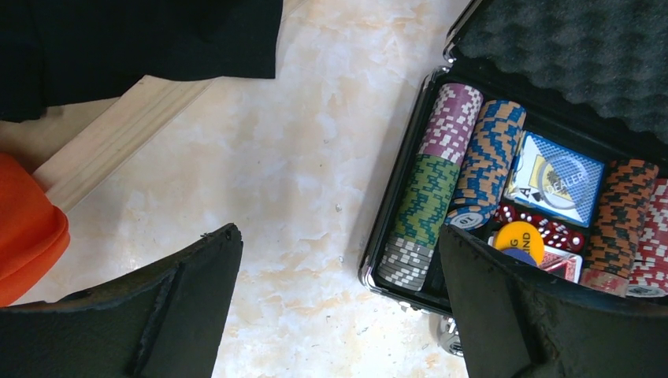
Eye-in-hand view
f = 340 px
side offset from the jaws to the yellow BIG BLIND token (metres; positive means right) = 0.16
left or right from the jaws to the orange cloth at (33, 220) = left
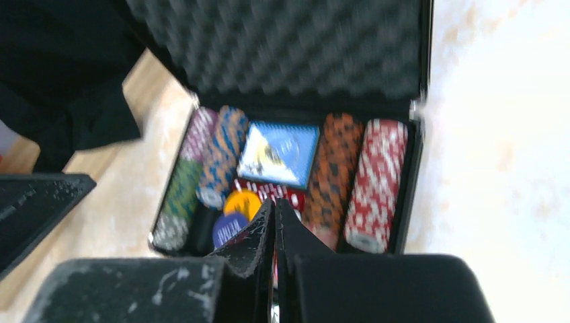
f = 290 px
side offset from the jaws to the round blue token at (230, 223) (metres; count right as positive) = -0.06
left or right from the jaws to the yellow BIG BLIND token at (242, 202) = left
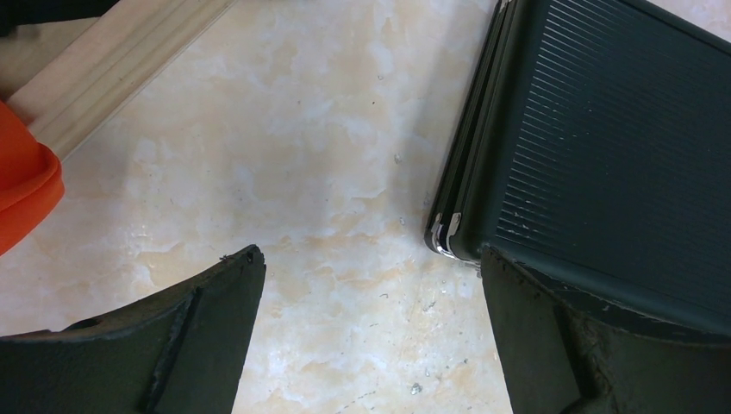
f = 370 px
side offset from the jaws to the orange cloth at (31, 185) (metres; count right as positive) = -0.15
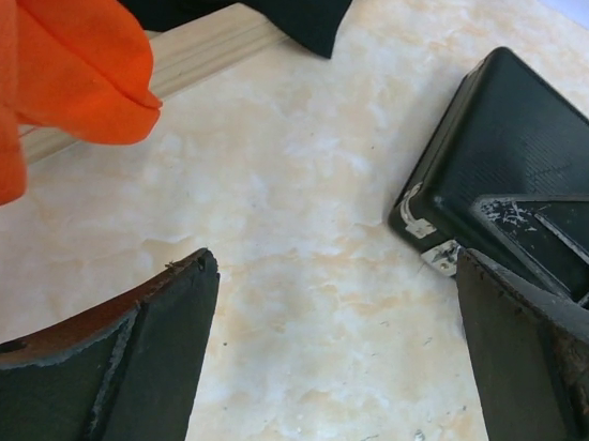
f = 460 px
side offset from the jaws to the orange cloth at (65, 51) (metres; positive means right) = -0.09
